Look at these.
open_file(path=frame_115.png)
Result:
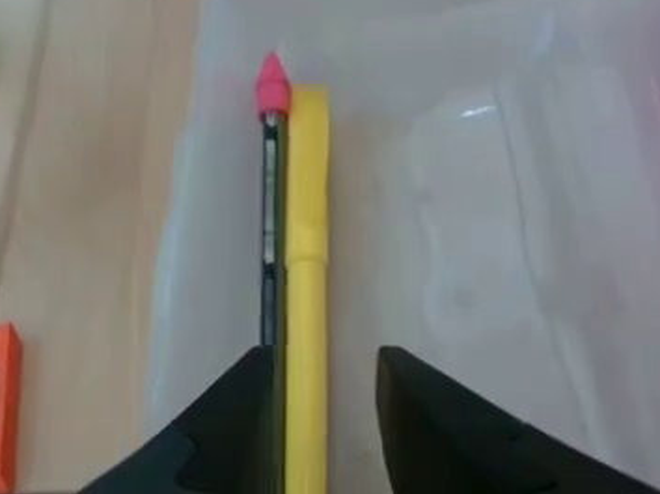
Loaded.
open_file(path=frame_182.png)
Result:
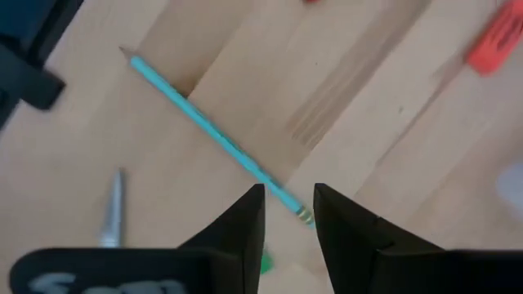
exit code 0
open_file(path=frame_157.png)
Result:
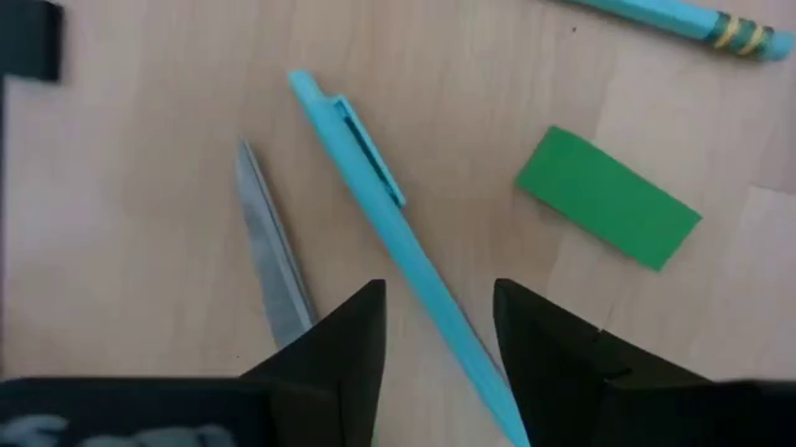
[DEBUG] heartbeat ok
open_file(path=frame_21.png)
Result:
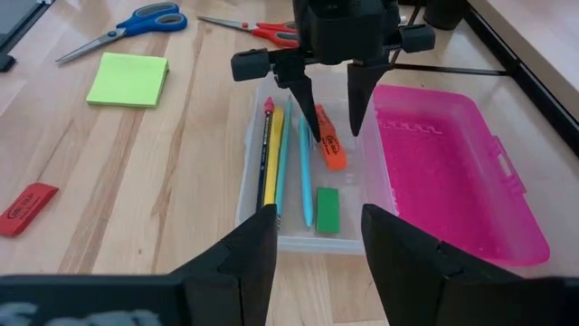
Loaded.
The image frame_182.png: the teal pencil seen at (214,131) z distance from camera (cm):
18.9
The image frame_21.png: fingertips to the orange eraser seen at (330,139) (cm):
22.3
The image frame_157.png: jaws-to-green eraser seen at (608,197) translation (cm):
right: 4.9, up: 2.3, forward: 1.4
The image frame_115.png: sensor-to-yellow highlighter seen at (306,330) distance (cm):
15.2
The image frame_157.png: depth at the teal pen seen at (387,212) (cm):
12.1
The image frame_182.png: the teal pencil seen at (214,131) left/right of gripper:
left
